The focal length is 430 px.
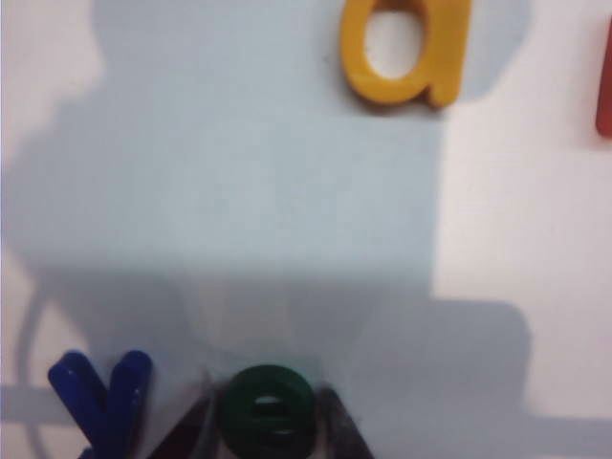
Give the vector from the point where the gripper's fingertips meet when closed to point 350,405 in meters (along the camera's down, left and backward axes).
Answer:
(0.005, -0.018, -0.007)

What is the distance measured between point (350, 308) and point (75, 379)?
0.066 metres

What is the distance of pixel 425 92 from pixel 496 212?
29mm

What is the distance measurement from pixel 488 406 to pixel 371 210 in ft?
0.175

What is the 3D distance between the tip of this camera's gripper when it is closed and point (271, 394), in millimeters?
2

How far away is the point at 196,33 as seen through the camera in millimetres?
84

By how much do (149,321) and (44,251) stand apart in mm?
28

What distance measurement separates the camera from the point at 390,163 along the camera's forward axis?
3.46 inches

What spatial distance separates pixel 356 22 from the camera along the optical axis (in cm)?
7.7

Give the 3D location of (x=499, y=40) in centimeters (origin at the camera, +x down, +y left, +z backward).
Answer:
(-3.5, -3.5, -8.1)

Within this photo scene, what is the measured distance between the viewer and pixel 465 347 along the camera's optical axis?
0.097m

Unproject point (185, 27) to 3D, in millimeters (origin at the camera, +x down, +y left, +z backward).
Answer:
(-39, 24, -84)

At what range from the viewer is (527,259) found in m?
0.091

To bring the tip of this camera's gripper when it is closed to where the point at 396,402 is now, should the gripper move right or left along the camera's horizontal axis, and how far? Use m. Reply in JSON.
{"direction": "right", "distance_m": 0.029}

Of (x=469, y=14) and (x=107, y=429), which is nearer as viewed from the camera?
(x=469, y=14)

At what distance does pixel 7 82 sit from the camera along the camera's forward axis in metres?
0.089

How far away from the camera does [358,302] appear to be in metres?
0.096

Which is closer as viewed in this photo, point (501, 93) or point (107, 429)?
point (501, 93)

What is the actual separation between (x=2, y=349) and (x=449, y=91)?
0.117 meters

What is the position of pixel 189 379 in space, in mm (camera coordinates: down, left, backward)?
(36, 29, -104)

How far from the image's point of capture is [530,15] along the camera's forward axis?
0.079m

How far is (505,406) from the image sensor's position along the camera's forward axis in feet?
0.327

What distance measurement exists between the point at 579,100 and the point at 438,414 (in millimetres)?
73
